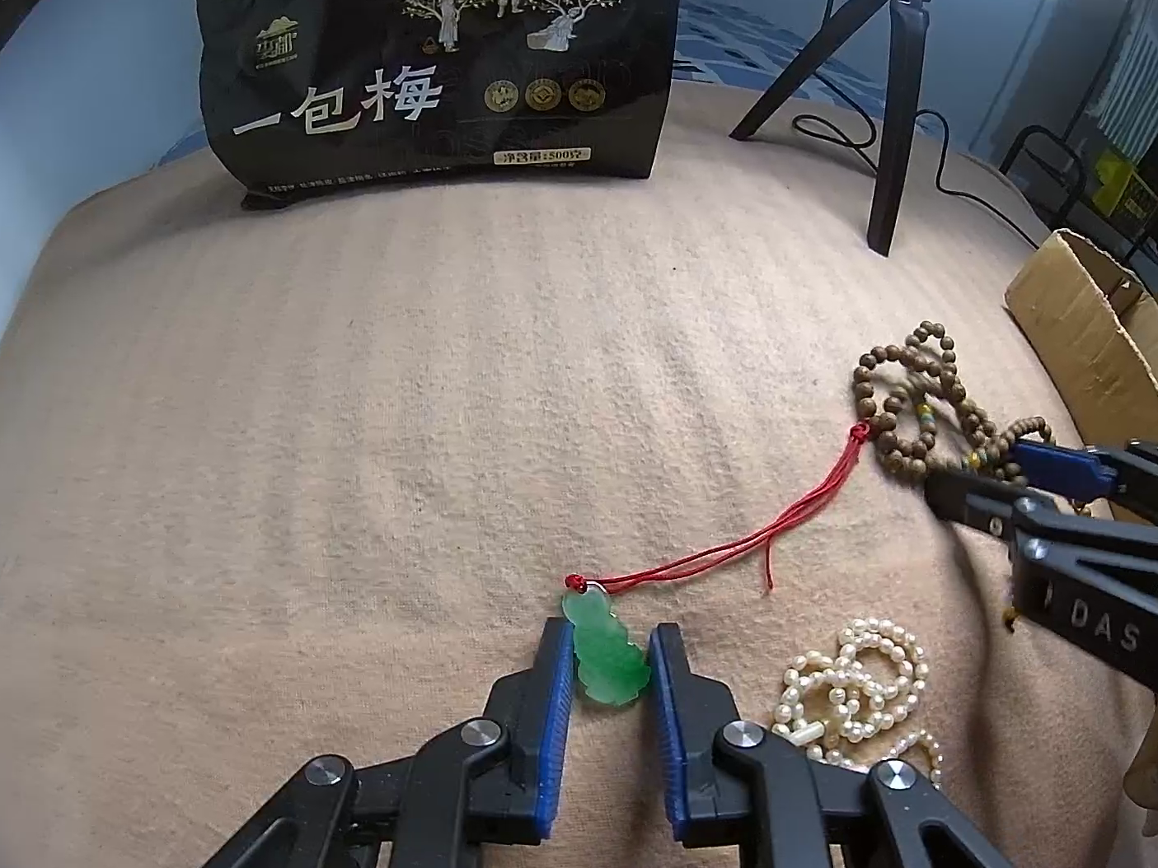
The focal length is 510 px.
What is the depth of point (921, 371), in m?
0.163
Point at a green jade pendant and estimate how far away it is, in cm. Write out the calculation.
Location: (604, 658)
Opposite edges: (594, 587), (620, 706)
Size in the image = sqrt((620 - 594)**2 + (706 - 587)**2) = 122 px
True size ~ 3.0 cm
Depth = focal length * true size / size in the image = 510 * 3.0 / 122 = 12.5 cm
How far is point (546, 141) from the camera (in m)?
0.192
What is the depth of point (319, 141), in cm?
16.9
